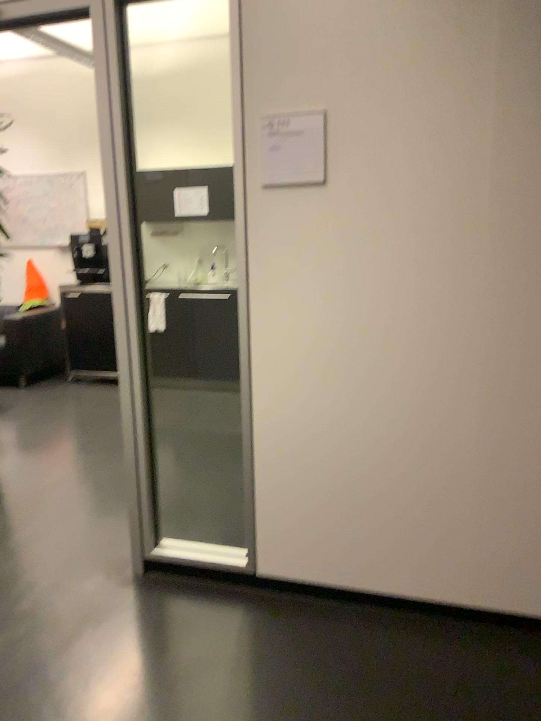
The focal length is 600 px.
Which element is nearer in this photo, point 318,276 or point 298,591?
point 318,276

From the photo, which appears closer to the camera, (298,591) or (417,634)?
(417,634)

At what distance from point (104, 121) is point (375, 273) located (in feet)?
3.51

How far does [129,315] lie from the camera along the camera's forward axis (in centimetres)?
217

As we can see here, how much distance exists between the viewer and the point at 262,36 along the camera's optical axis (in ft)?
6.09

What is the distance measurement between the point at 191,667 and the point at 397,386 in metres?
1.11

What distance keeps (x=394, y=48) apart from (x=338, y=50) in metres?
0.17

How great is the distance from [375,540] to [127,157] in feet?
5.23

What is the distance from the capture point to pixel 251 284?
2.03m

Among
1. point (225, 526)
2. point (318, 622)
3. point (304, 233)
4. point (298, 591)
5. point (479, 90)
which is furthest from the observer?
point (225, 526)

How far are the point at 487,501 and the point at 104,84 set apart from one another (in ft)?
6.20

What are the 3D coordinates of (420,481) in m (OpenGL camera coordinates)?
(0.50, -0.43, -2.01)

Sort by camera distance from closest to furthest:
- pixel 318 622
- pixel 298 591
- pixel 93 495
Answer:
1. pixel 318 622
2. pixel 298 591
3. pixel 93 495

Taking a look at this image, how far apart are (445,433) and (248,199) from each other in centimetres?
100

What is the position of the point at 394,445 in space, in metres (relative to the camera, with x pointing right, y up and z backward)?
(0.42, -0.31, -2.01)

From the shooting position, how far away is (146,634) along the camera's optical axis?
2055 mm

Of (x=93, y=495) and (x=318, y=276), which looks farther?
(x=93, y=495)

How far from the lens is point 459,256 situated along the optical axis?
1828mm

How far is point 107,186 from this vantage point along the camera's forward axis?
209cm

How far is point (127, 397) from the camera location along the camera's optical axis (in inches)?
89.4

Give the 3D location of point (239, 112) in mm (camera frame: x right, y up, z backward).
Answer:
(-96, 773, -1935)

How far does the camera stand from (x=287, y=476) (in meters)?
2.14

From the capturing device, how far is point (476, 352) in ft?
6.13
